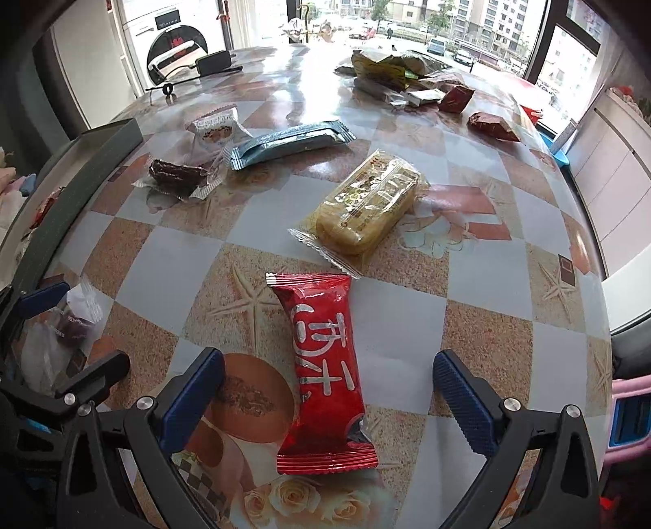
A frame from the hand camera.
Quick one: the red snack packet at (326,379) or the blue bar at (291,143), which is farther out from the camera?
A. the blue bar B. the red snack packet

A

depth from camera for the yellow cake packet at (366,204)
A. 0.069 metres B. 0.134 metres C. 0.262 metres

B

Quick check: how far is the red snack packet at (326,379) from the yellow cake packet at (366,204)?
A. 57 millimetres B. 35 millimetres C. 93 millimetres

C

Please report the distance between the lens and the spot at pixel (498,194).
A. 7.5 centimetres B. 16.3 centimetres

B

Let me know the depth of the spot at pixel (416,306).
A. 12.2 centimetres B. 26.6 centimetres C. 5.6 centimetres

A

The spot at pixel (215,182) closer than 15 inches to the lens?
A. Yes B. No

A

